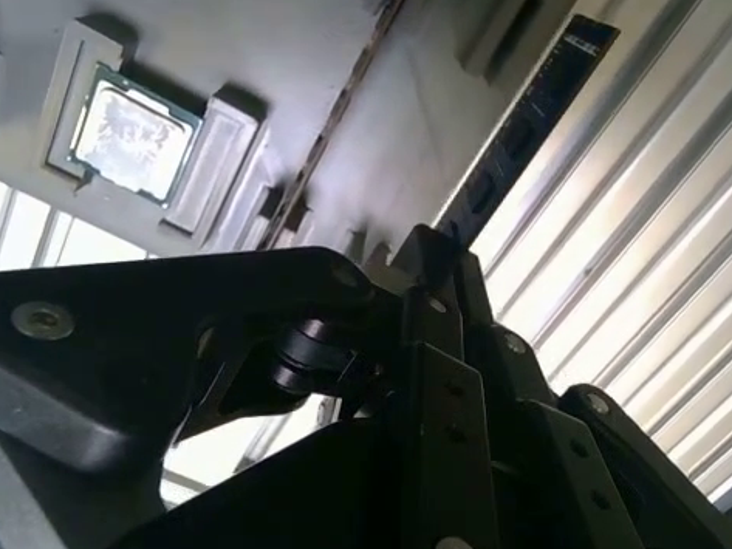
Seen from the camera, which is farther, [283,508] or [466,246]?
[466,246]

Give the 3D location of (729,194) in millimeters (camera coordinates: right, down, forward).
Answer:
(142, -32, 227)

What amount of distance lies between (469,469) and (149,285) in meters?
0.051

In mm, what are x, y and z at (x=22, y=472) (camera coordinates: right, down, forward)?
(-36, 21, 67)

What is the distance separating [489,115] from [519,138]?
0.078 metres

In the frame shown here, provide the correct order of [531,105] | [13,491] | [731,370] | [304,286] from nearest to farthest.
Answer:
[13,491], [304,286], [531,105], [731,370]

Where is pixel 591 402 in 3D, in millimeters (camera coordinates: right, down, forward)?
(42, 24, 110)

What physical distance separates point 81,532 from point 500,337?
0.081 m

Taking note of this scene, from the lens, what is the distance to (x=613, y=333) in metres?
0.260

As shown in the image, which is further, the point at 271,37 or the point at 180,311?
the point at 271,37

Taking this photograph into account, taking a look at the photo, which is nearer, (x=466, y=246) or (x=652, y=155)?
(x=466, y=246)

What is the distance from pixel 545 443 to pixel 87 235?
0.220 m

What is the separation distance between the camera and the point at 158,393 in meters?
0.075

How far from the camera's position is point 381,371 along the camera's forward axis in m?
0.110

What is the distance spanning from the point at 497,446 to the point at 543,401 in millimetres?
13

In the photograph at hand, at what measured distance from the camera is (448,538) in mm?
63

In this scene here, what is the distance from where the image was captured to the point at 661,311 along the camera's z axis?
25.3 cm

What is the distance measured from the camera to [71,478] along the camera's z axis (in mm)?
69

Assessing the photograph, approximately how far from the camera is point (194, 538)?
2.49 inches

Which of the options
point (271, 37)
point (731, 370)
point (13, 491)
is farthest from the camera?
point (731, 370)

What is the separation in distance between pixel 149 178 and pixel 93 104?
0.029m

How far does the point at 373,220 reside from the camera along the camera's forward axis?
233mm

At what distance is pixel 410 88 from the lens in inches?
8.29
